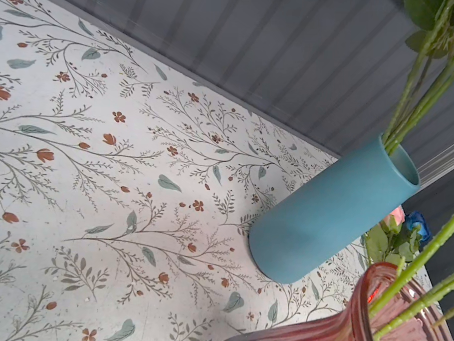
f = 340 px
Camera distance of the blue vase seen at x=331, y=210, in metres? 0.37 m
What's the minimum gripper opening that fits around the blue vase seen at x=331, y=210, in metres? 0.08 m
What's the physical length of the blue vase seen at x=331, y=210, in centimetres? 22 cm
